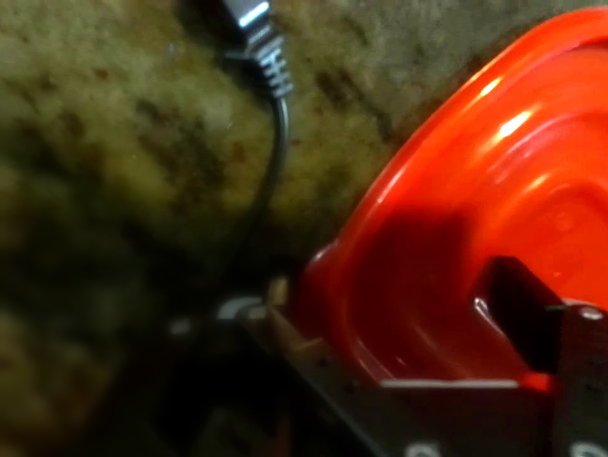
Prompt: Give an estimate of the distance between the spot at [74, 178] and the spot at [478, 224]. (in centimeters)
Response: 12.9

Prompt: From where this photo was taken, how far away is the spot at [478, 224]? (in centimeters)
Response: 15.4

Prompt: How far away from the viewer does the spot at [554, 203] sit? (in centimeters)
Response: 15.6

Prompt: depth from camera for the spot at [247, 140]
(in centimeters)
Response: 14.6

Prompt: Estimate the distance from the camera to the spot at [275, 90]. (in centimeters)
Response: 14.1

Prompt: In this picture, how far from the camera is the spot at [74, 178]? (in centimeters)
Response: 14.2

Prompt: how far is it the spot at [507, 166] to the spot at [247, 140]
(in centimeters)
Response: 8.4

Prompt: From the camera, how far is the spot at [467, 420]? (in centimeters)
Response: 8.6

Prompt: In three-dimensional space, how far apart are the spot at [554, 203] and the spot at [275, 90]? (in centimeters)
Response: 9.9

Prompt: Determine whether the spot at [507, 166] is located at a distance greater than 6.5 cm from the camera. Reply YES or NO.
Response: YES.

